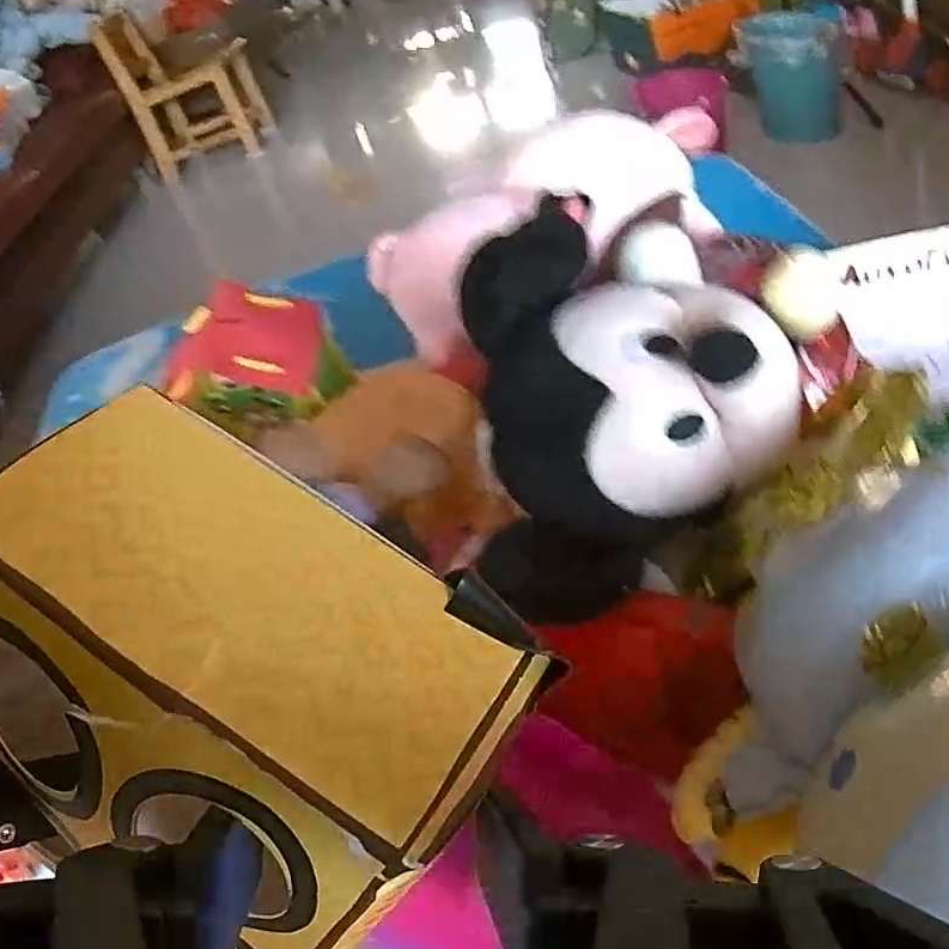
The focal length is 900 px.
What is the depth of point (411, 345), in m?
0.559
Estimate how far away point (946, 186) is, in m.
1.325
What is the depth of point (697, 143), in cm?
45.5
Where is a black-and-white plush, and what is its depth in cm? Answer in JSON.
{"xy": [631, 406], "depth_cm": 26.1}
